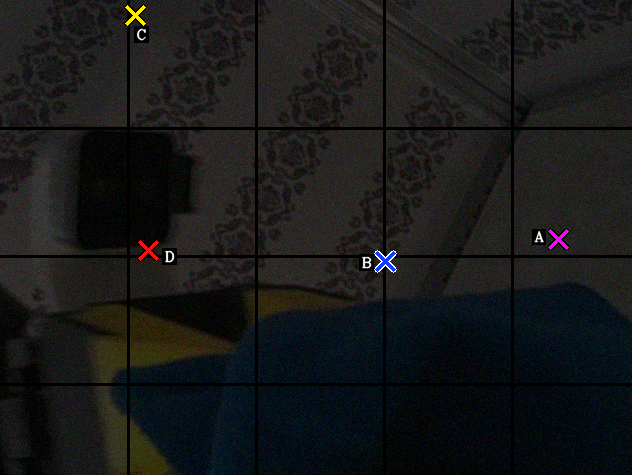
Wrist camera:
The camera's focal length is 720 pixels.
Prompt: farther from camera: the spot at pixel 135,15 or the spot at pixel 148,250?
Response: spot at pixel 135,15

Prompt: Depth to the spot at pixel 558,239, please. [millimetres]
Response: 660

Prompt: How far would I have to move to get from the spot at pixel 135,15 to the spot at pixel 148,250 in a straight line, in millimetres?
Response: 567

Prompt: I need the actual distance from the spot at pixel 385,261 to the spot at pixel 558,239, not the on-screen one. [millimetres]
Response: 234

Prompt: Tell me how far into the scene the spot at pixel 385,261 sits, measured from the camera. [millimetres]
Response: 851

